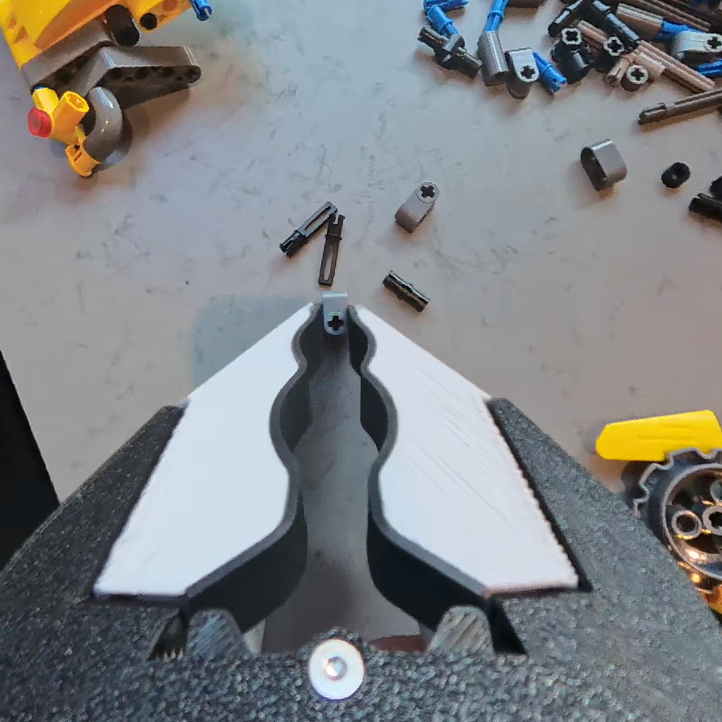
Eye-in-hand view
Q: which is nearer, pixel x=249, y=601 or pixel x=620, y=429
A: pixel x=249, y=601
Q: Pixel x=587, y=379 is how far from the camera? [millimeters]
A: 159mm
Q: Pixel x=691, y=399 — depth? [millimeters]
A: 160mm
Q: what depth is pixel x=22, y=351 at
[millimeters]
A: 148mm
Q: What distance is there between pixel x=22, y=351 and pixel x=620, y=429? [millimeters]
A: 187mm
Q: Estimate the distance between the camera and pixel x=271, y=64. [millimeters]
A: 169mm
Q: From where this photo was taken, how far away is pixel x=707, y=486? [millimeters]
A: 142mm
